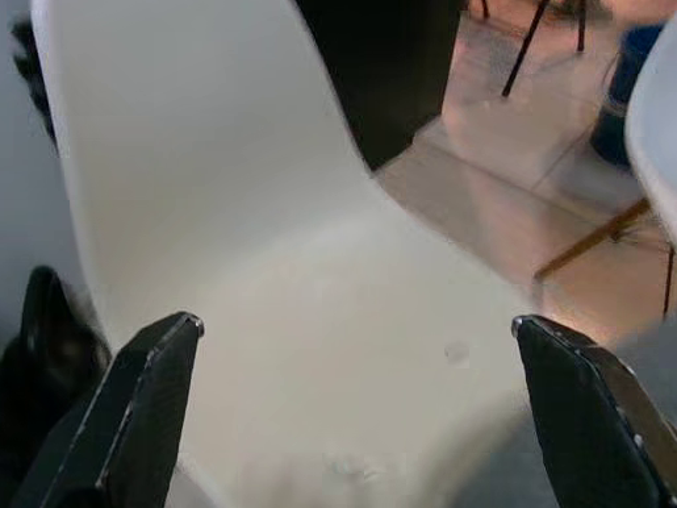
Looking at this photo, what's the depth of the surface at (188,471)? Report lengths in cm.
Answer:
46 cm or so.
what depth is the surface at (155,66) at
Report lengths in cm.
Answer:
Around 45 cm.
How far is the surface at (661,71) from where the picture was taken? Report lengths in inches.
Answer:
Close to 28 in.
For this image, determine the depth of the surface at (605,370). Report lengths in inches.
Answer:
Its depth is about 3 in.
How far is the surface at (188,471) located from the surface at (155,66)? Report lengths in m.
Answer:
Around 0.35 m, point to point.
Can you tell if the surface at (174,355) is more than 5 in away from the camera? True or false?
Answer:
false
